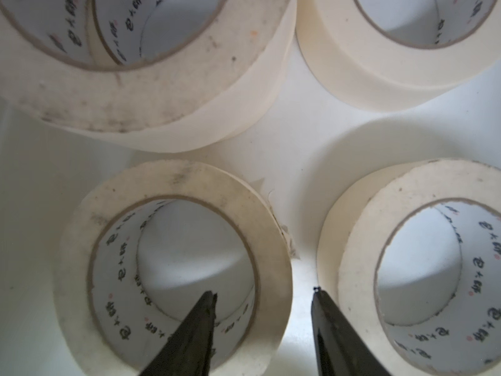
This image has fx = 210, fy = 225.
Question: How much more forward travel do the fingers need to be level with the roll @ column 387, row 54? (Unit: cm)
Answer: I'd say 5.5 centimeters.

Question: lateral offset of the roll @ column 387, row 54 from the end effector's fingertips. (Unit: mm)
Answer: Maybe 58 millimeters to the right.

